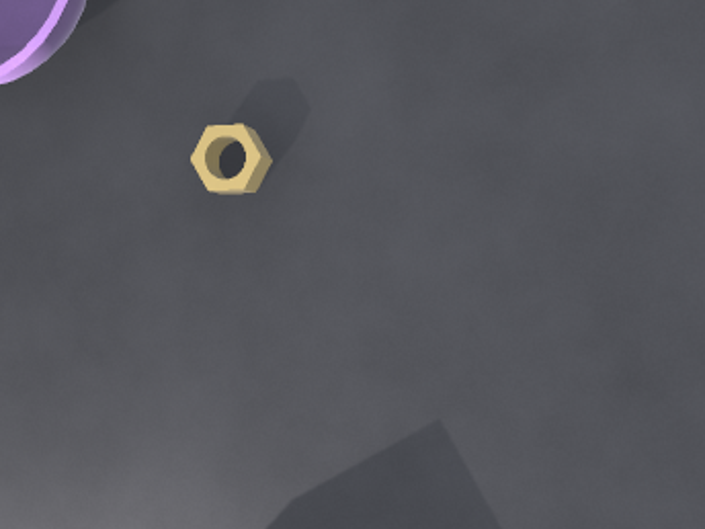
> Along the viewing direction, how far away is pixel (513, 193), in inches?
8.9 inches
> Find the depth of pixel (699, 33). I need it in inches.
8.4 inches
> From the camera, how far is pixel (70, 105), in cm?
26.0 centimeters
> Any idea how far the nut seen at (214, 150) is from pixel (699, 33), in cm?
14.4 centimeters
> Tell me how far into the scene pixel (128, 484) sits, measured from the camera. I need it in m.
0.255 meters
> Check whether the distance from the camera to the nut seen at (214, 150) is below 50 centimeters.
Yes
